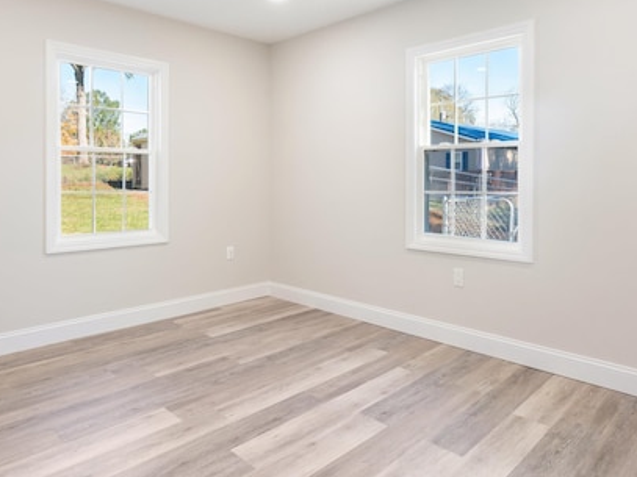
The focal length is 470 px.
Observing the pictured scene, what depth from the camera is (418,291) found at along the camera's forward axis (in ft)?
12.6

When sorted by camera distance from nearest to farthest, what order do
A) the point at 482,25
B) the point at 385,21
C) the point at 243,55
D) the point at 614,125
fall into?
the point at 614,125, the point at 482,25, the point at 385,21, the point at 243,55

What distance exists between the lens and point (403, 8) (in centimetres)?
375

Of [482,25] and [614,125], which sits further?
[482,25]

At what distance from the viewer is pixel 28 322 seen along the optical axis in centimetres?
350

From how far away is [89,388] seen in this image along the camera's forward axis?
286cm

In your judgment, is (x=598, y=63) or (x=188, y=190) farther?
(x=188, y=190)

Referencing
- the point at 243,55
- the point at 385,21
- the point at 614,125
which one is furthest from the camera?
the point at 243,55

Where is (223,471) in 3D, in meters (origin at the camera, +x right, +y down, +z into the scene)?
(-0.42, 1.01, 2.06)

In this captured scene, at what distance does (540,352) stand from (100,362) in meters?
3.01

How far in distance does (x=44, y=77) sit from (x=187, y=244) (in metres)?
1.80

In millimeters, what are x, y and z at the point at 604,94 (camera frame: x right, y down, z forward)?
(1721, -868, 2792)

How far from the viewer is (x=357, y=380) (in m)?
2.99

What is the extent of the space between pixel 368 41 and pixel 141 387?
325cm

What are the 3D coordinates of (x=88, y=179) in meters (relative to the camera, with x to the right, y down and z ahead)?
(-1.93, -0.50, 3.87)

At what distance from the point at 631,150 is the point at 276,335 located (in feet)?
9.08

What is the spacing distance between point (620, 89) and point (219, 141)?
11.0ft

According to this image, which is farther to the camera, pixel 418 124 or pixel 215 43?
pixel 215 43

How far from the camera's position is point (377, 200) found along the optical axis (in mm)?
4093

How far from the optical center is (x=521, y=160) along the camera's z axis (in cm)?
317

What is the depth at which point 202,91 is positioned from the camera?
14.6ft

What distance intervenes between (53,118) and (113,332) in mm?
1772

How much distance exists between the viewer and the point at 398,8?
378 centimetres
